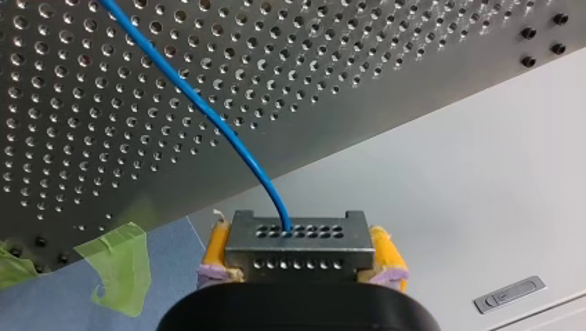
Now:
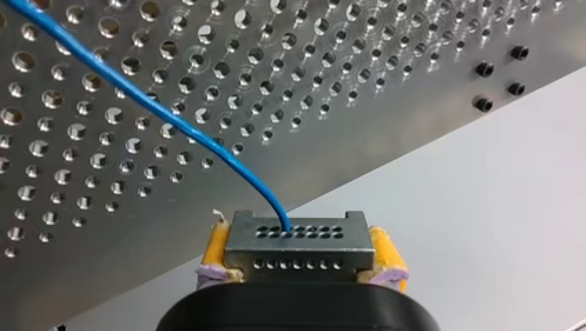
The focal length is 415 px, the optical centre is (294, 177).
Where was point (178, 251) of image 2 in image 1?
[290, 163]
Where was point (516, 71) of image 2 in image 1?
[558, 33]
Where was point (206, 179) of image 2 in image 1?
[312, 112]
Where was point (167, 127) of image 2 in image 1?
[291, 74]
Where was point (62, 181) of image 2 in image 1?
[226, 107]
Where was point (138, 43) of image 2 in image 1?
[279, 19]
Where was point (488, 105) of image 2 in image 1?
[531, 62]
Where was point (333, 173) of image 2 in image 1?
[403, 112]
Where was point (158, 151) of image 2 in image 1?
[283, 90]
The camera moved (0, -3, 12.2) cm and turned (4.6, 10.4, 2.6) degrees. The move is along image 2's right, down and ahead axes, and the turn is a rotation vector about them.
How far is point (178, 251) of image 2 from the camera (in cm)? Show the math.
Match in image 1: (290, 163)
Lens distortion: small
Corrected for the turn = (290, 163) rotated by (-4.6, -10.4, -2.6) degrees = (214, 198)
Disparity in y = 198 - 251 = -53 px
Pixels from centre = 198 - 177 = 21 px
Depth = (focal length × move down - pixels from centre × move ahead) / disparity = (415 × (-3) - 21 × 12.2) / (-53) = (-1245 - 256.2) / (-53) = -1501.2 / (-53) = 28.3 cm
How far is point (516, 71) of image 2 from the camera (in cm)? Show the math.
Match in image 1: (558, 33)
Lens distortion: small
Corrected for the turn = (558, 33) rotated by (-4.6, -10.4, -2.6) degrees = (452, 71)
Disparity in x = 452 - 516 = -64 px
Pixels from centre = 452 - 294 = 158 px
Depth = (focal length × move right - pixels from centre × move ahead) / disparity = (415 × 0 - 158 × 12.2) / (-64) = (0 - 1927.6) / (-64) = -1927.6 / (-64) = 30.1 cm
